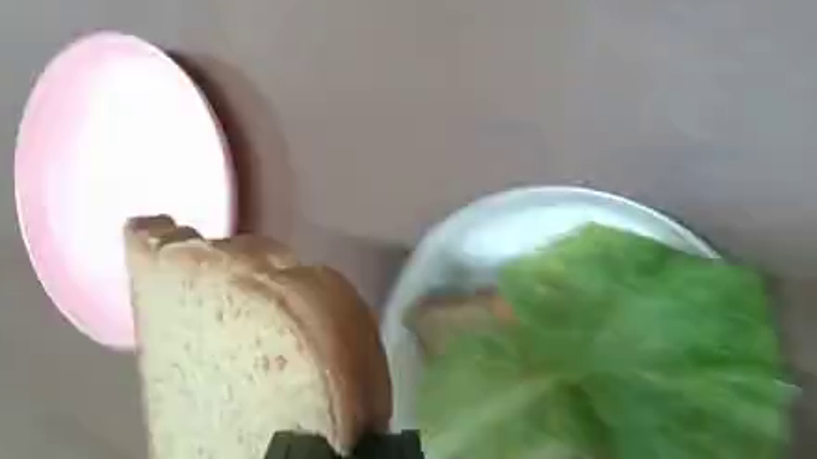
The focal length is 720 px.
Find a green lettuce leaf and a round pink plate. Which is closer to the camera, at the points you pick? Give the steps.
Green lettuce leaf: pixel (635, 361), depth ≈ 29.0 cm
Round pink plate: pixel (119, 142), depth ≈ 47.7 cm
Compare the depths: 29.0 < 47.7
Answer: green lettuce leaf
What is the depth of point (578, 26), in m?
0.328
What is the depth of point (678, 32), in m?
0.307
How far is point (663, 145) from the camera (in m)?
0.315
